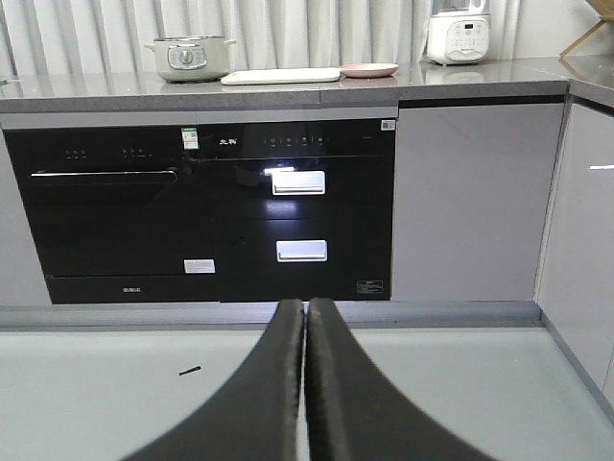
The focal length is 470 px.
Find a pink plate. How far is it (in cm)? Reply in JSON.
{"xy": [357, 71], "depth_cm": 149.7}
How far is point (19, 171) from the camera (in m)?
1.470
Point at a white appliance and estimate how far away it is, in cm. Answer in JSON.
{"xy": [459, 23], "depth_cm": 164.5}
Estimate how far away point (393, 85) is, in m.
1.353
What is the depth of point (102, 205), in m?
1.509
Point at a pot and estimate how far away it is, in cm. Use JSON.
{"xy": [195, 58], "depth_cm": 151.6}
